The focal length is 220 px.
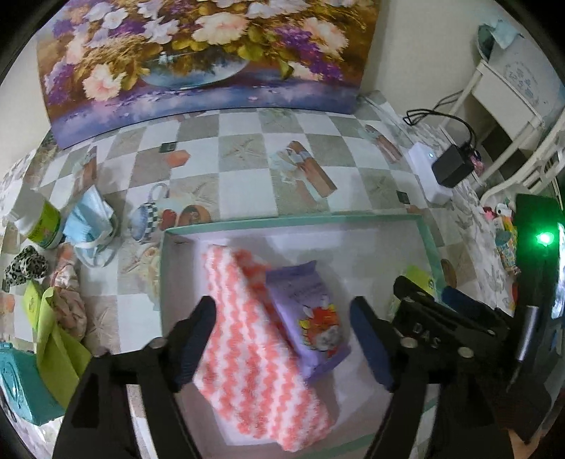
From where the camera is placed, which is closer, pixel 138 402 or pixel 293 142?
pixel 138 402

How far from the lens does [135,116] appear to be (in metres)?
0.26

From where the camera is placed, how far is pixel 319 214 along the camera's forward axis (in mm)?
244

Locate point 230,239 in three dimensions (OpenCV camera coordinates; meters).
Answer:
(-0.050, -0.003, 0.212)

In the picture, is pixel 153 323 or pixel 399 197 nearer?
pixel 153 323

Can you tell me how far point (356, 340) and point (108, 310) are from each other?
0.863 feet

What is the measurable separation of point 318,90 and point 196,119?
0.692 feet

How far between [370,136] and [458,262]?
0.858 feet

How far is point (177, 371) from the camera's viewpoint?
6.1 centimetres

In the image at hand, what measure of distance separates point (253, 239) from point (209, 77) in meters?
0.27

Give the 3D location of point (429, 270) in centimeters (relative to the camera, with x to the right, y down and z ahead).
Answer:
(18.8, 3.5, 22.7)

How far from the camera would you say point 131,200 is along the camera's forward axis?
0.716 feet

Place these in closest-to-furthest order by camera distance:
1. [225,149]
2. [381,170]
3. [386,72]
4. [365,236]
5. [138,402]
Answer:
[138,402], [365,236], [225,149], [381,170], [386,72]

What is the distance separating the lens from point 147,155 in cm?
24.6

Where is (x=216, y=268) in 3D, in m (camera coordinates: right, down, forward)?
(-0.054, 0.022, 0.174)

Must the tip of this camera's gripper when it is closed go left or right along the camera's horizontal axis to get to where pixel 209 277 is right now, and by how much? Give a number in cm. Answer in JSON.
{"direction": "left", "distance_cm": 6.3}

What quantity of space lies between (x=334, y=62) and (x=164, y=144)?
30.2 cm

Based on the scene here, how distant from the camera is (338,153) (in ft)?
0.95

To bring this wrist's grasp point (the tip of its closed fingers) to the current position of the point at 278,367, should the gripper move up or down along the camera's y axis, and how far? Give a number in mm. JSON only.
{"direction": "down", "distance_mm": 64}

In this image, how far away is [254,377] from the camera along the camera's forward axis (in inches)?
5.99

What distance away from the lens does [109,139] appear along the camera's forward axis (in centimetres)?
25.3

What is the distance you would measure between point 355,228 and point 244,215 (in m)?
0.12

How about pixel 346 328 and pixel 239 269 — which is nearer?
pixel 239 269

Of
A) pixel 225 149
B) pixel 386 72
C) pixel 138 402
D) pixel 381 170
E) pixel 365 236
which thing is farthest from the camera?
pixel 386 72

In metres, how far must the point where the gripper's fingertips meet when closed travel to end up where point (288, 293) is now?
0.05

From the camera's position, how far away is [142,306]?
17.9 cm

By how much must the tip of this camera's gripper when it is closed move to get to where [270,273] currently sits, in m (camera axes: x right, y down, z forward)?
(-0.009, -0.009, 0.052)
